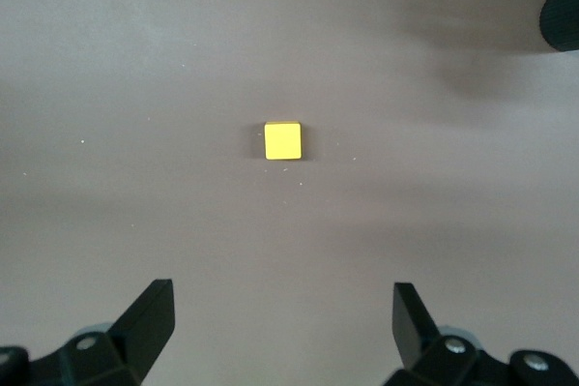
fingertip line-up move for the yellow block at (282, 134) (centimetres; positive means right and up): -2.6, 4.6
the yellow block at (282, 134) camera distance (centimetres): 52.9
